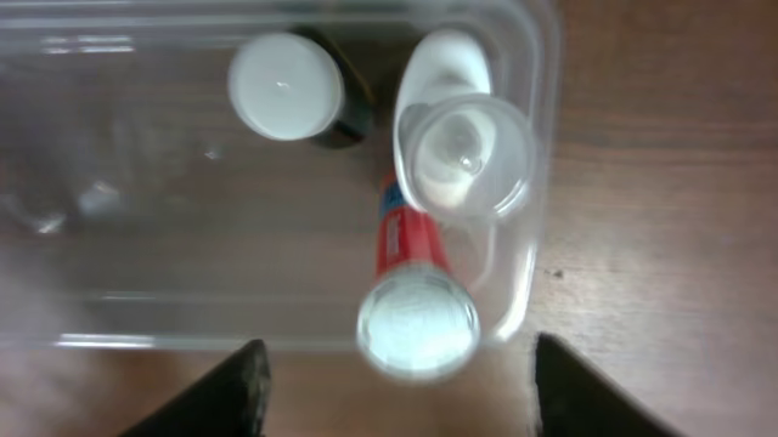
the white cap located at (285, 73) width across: 0.034 meters.
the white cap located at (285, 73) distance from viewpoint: 0.111 meters.
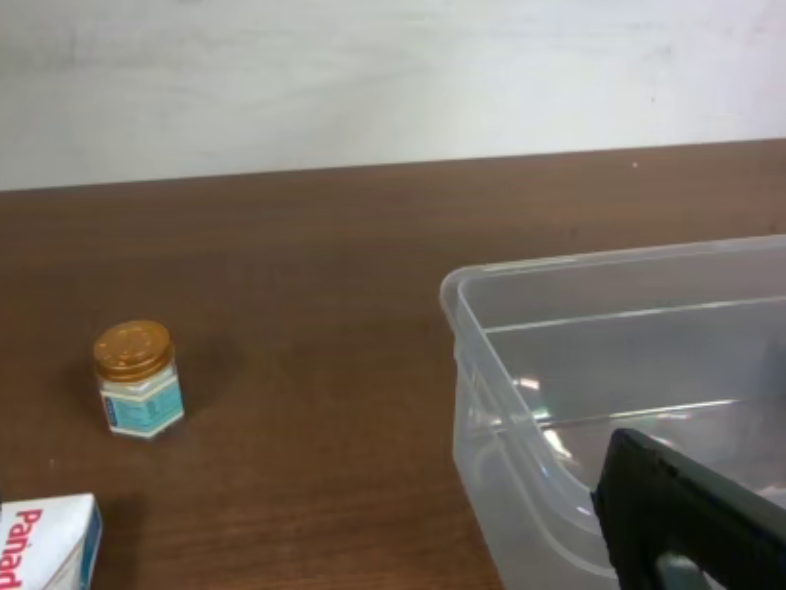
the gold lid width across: 0.038 meters.
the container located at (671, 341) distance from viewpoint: 0.301 meters.
